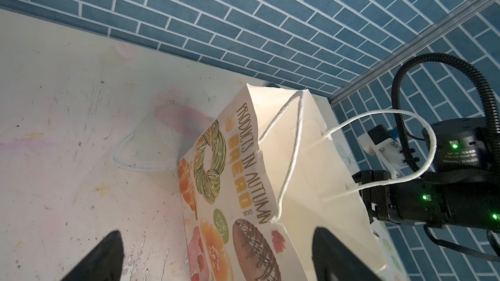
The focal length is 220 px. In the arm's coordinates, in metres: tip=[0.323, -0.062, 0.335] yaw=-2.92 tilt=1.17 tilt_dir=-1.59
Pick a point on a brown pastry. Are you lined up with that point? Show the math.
Brown pastry: at (255, 254)
Where the gripper would land if lowered straight down: (105, 274)
Gap right in the picture ~ 0.105 m
Gap up in the picture ~ 0.007 m
Picture right, in the arm's axes = (cos(yaw), sin(yaw)) = (cos(-2.92), sin(-2.92)) = (-0.976, -0.220)
Picture up, in the arm's axes = (-sin(yaw), cos(yaw)) = (0.220, -0.976)
Move = gap right * picture right + gap up * picture up = 0.105 * (-0.976, -0.220) + 0.007 * (0.220, -0.976) = (-0.101, -0.030) m
Goal = tip + move = (0.323, -0.062) + (-0.101, -0.030) = (0.222, -0.092) m
Length of the move = sqrt((-0.101)**2 + (-0.030)**2) = 0.105 m
Lined up (within 0.02 m)? 0.105 >= 0.02, so no
